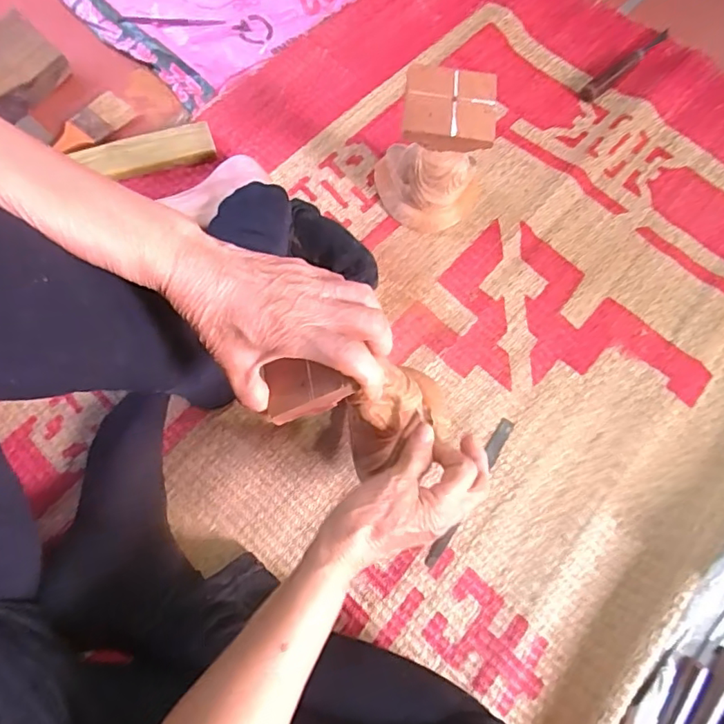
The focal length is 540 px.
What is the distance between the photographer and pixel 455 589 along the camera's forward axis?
493mm

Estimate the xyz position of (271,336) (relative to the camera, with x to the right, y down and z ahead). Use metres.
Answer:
(-0.056, -0.016, 0.331)

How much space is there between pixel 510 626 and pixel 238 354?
35.2 cm

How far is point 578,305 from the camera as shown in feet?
1.91

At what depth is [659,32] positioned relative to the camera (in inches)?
27.27

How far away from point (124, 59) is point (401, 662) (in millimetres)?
728

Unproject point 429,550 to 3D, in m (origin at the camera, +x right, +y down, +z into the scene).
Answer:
(0.063, 0.176, 0.499)

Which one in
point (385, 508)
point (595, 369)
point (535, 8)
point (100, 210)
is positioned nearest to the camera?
point (100, 210)

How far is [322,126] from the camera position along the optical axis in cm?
63.6

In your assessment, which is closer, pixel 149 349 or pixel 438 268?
pixel 149 349

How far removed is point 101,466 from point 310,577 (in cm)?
24.2

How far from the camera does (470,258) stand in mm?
596

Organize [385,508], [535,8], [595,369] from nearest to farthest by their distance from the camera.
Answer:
1. [385,508]
2. [595,369]
3. [535,8]

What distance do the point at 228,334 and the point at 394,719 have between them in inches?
11.16

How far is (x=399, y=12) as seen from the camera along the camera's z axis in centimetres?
67.7

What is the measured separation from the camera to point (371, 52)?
663 millimetres

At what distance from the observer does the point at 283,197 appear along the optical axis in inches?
19.75

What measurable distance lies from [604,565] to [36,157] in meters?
0.54

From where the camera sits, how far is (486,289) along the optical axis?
23.06 inches

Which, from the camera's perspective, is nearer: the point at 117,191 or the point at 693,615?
the point at 117,191

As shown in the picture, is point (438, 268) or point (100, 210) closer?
point (100, 210)

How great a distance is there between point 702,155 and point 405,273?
15.65 inches

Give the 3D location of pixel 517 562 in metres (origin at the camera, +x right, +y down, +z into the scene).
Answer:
(0.146, 0.188, 0.502)
